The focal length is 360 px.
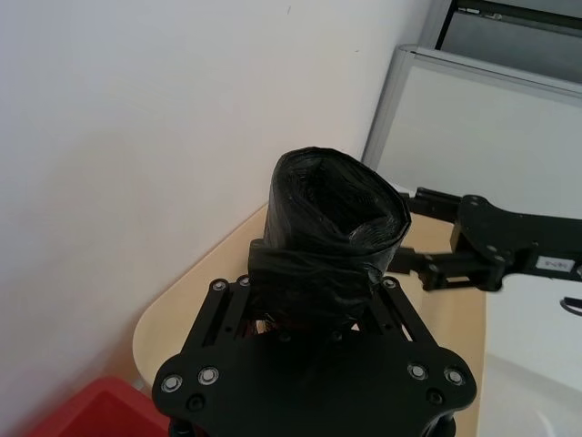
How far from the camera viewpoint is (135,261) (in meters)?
0.255

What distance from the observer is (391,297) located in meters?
0.144

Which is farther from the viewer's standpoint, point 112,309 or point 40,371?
point 112,309

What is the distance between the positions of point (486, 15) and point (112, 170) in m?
0.870

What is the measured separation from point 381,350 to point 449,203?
0.632 feet

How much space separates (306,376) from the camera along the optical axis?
0.102m

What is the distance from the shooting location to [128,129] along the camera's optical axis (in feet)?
0.660

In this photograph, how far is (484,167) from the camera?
733 millimetres

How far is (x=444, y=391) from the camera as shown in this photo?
0.318 feet

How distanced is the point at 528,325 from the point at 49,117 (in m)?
0.599

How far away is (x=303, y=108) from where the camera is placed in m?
0.416

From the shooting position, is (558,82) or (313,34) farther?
(558,82)

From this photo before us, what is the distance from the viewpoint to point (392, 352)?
0.356 feet

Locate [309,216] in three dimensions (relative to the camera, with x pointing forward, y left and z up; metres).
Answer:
(0.118, -0.006, 0.001)

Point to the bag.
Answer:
(332,219)

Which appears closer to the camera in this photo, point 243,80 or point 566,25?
point 243,80

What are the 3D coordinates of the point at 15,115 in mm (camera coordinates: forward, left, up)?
(145, 113, 43)

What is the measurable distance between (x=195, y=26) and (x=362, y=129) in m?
0.560
